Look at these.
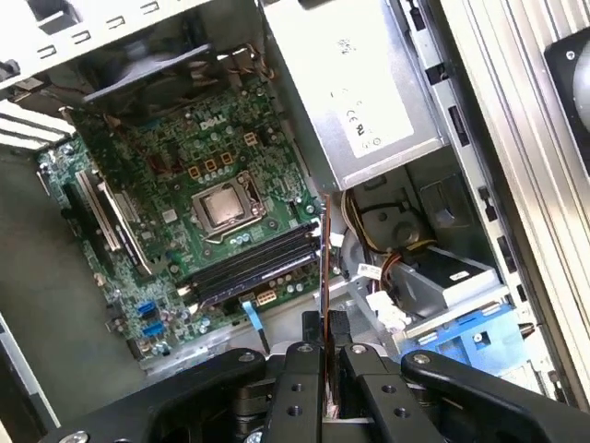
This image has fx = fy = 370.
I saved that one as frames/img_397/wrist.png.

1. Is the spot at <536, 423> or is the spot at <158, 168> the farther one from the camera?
the spot at <158, 168>
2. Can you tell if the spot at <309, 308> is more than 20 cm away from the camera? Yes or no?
yes
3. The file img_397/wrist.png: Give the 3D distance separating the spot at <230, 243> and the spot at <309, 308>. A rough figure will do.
12 cm
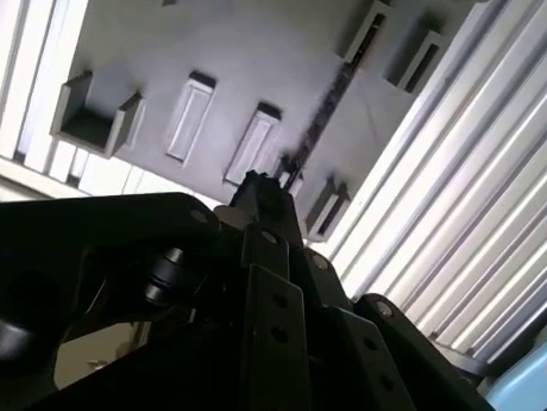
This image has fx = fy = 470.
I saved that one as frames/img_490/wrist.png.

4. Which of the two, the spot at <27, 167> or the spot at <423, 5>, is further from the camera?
the spot at <27, 167>
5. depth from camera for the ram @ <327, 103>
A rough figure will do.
31 cm
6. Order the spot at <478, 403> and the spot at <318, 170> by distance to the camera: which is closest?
the spot at <478, 403>
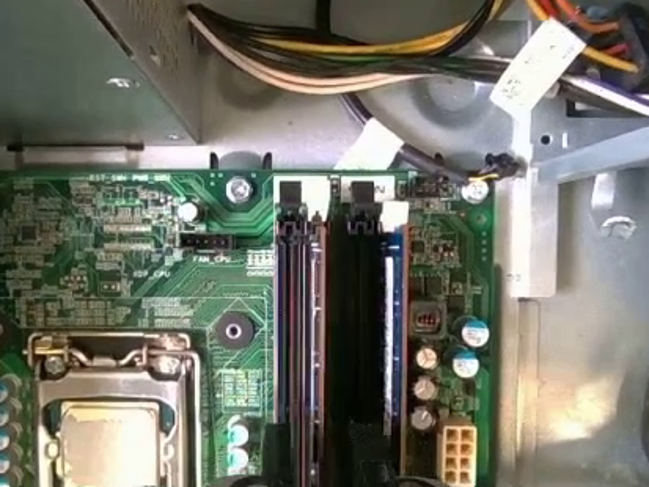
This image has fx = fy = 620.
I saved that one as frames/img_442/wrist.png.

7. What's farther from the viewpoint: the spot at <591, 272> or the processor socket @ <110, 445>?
the spot at <591, 272>
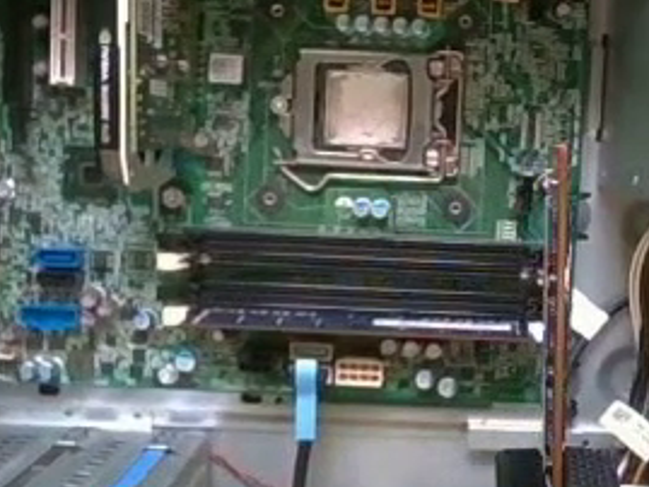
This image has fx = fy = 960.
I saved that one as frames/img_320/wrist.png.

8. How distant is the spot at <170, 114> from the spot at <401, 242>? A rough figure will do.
10 cm
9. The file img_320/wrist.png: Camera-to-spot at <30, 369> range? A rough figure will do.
40 cm
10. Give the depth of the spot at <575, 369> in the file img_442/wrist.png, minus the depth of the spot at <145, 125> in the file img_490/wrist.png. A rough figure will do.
-9 cm
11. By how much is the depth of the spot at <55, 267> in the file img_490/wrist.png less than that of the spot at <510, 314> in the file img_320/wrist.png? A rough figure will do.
30 cm
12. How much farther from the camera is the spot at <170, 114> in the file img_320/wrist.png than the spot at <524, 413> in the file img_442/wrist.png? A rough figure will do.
14 cm
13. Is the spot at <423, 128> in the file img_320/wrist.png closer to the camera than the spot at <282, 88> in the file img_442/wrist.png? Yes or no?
no
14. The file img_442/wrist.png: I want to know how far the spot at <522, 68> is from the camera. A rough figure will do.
17 cm
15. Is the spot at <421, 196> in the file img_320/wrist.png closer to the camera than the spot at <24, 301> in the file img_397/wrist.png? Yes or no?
no
